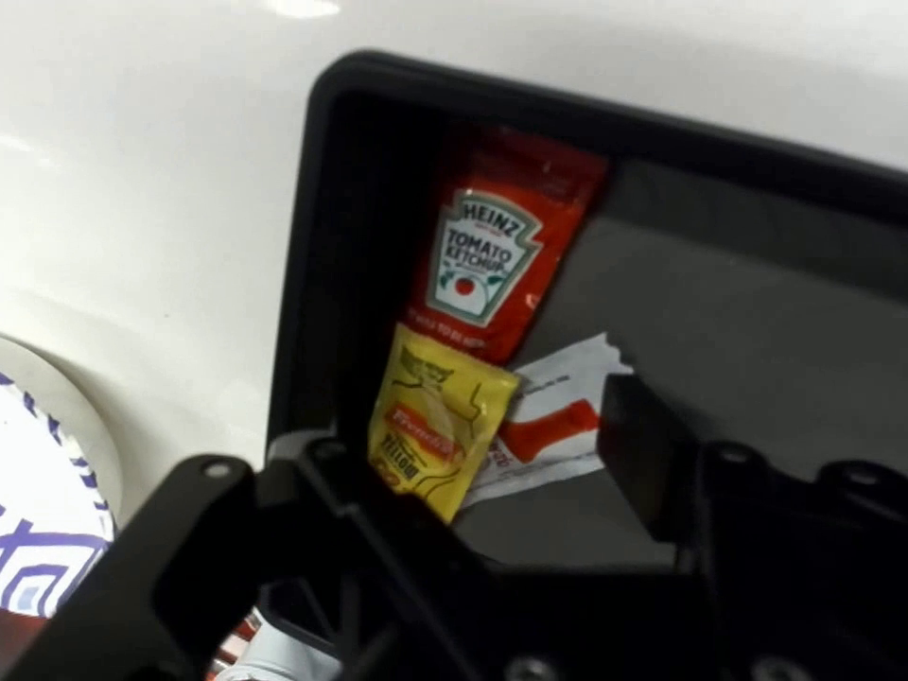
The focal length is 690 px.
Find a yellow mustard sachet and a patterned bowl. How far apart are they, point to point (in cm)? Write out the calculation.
Yellow mustard sachet: pixel (442, 417), depth ≈ 20.0 cm
Patterned bowl: pixel (3, 417), depth ≈ 31.0 cm
Gap in the image plane ≈ 18.3 cm
Depth gap = 31.0 − 20.0 = 11.0 cm
Total distance = √(gap in the image plane² + depth gap²) = √(18.3² + 11.0²) = 21.4 cm
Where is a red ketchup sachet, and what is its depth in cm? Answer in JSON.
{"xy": [488, 254], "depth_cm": 17.5}
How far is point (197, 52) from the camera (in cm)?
19.1
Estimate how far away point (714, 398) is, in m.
0.180
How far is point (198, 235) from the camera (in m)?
0.221
